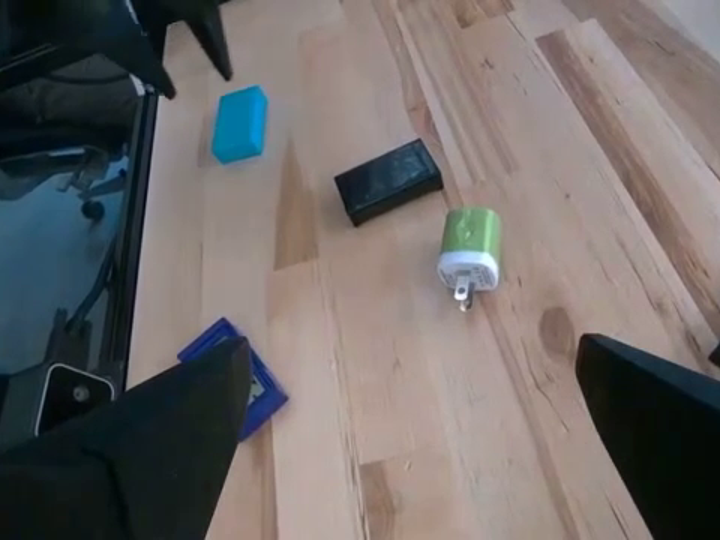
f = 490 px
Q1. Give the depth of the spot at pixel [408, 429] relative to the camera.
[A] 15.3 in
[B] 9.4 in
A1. B

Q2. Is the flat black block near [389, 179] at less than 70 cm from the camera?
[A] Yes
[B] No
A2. A

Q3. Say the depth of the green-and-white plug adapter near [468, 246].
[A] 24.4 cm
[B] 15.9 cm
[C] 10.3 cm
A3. A

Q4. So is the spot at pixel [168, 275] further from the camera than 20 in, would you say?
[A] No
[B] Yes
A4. A

